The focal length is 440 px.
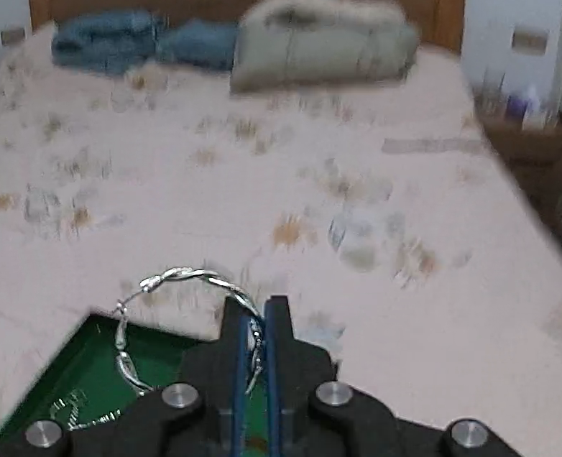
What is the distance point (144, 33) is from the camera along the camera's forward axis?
1314 millimetres

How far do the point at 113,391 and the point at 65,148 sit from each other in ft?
2.348

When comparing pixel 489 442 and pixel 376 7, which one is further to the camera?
pixel 376 7

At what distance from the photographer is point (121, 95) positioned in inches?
49.86

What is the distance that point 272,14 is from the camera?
4.082 ft

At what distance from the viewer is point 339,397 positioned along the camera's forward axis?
8.2 centimetres

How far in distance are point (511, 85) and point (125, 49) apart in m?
1.488

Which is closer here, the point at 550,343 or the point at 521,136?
the point at 550,343

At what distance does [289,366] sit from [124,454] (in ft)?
0.141

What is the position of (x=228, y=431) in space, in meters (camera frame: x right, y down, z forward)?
(-0.009, 0.039, 0.077)

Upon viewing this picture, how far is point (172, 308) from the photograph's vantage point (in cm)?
53.4

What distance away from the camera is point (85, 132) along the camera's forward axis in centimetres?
103.1

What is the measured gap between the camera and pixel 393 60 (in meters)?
1.144

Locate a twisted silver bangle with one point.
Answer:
[182,274]

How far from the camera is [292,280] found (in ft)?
1.925

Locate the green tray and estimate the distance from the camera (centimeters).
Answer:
[68, 382], 42.9 centimeters

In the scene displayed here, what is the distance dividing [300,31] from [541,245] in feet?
2.847

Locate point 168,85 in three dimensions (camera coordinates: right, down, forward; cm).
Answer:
(-34.7, -43.9, 128.8)

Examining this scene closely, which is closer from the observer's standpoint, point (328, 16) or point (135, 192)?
point (135, 192)
